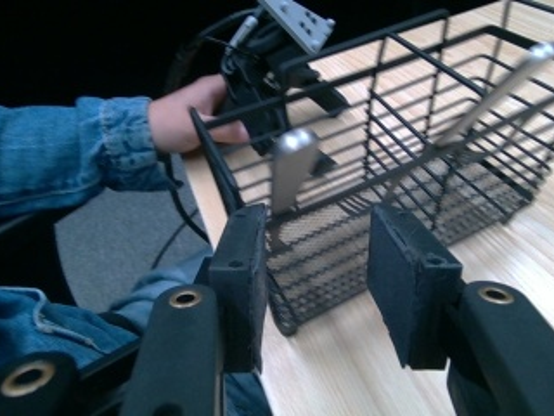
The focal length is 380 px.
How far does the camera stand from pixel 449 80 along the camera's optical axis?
1.369 ft

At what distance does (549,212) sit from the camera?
283 mm

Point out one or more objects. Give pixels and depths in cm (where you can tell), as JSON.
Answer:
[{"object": "denim sleeve", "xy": [33, 151], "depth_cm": 34.0}, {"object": "handle", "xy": [293, 163]}]

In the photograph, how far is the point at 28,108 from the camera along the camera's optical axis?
1.174 ft

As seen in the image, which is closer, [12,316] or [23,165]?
[12,316]

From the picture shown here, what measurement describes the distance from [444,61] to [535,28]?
14.4cm

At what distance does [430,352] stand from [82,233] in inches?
54.54

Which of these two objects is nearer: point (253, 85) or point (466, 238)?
point (466, 238)

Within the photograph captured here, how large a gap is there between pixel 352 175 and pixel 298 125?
0.094 meters

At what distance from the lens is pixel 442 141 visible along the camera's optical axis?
0.155m

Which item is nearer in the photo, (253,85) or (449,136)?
(449,136)

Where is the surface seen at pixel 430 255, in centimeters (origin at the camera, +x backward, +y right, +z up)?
(-7.2, 3.0, -0.9)

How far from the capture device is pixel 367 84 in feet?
1.456

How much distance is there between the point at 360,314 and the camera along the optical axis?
0.823 ft

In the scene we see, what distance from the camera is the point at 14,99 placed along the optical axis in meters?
1.026

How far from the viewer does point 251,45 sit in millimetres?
298

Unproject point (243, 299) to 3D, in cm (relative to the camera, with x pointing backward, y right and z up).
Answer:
(-7.2, -0.6, -1.7)

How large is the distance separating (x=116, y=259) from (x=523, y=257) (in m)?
1.153
